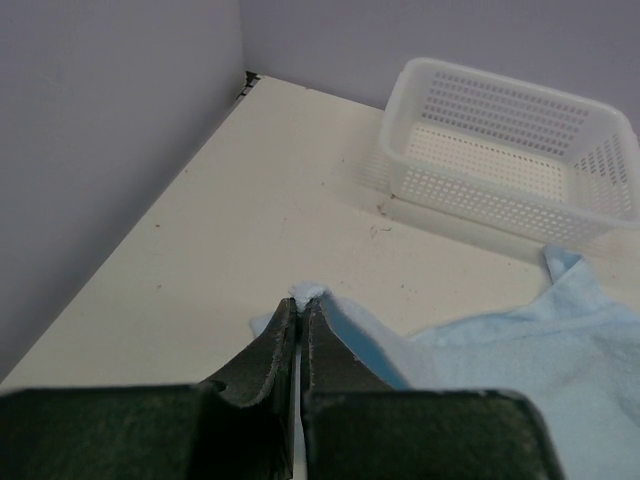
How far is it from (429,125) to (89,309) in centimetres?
58.7

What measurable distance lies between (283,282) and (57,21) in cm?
35.0

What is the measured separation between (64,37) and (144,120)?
151 mm

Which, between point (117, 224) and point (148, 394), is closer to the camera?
point (148, 394)

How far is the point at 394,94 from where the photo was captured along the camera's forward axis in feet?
1.85

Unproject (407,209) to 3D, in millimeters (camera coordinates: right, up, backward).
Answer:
(119, 50, -573)

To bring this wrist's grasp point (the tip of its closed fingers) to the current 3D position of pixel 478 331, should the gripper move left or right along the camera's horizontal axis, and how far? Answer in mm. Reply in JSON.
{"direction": "right", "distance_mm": 192}

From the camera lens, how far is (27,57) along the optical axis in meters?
0.35

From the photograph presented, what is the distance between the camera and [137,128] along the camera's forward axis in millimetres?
518

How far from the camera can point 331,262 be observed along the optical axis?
0.51 metres

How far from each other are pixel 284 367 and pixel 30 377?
1.435 ft

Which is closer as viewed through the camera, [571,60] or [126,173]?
[126,173]

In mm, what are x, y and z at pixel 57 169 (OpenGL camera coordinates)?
(-292, 80, -418)

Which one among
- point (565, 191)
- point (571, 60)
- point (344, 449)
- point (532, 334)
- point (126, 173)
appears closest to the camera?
point (344, 449)

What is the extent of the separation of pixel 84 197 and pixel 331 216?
0.31 meters

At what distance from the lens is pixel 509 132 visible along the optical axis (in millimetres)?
656

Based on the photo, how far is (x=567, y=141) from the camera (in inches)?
25.07

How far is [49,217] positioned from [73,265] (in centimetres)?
7.8

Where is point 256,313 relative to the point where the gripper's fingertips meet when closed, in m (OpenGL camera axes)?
(-0.074, -0.058, -0.309)

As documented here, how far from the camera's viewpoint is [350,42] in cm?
64.9

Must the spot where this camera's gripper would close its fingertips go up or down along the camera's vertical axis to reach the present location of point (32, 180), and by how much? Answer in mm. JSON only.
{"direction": "up", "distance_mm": 89}

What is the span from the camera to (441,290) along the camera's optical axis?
49.7cm

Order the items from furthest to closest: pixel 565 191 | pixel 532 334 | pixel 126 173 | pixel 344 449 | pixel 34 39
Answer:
pixel 565 191
pixel 126 173
pixel 532 334
pixel 34 39
pixel 344 449

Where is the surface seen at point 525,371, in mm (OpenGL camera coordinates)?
(229, -148, -445)

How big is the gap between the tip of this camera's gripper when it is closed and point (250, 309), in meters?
0.33

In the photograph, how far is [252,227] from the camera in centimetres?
52.9

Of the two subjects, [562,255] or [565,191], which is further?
[565,191]
